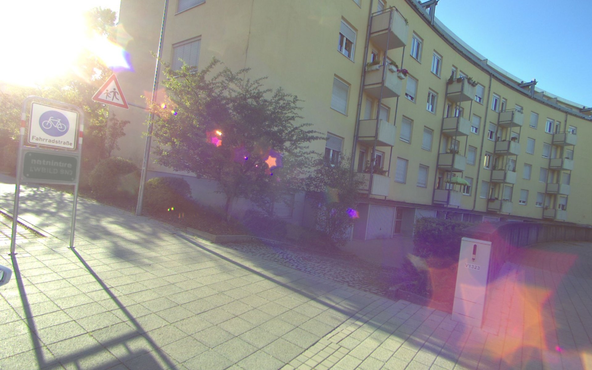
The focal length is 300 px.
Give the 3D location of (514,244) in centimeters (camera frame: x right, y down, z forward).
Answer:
(761, 173, 1065)

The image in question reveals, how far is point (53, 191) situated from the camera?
11.8m

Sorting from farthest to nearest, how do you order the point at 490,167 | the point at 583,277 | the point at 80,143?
1. the point at 490,167
2. the point at 583,277
3. the point at 80,143

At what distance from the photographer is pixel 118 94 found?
295 inches

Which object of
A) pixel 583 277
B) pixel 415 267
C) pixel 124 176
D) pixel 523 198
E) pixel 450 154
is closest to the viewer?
pixel 583 277

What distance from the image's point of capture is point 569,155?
36.9 m

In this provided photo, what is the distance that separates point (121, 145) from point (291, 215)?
987cm

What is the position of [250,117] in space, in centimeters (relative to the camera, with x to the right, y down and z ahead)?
(-125, -194, 803)

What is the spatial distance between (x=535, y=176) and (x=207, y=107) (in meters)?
39.3

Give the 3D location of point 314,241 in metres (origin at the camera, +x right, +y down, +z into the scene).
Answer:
(0.63, 1.65, 10.88)

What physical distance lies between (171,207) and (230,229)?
222 cm

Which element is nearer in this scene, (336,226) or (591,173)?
(336,226)

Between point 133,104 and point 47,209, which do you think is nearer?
point 47,209

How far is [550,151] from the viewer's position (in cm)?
3515

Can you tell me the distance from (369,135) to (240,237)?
1119 centimetres

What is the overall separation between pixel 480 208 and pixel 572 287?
86.1 feet

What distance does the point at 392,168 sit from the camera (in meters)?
20.2

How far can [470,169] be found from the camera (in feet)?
91.3

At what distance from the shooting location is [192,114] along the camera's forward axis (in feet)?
22.4

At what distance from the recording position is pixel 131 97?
611 inches

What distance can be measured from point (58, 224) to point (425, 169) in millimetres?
22783

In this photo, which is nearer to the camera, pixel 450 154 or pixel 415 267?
pixel 415 267

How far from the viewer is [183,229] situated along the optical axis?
7346mm
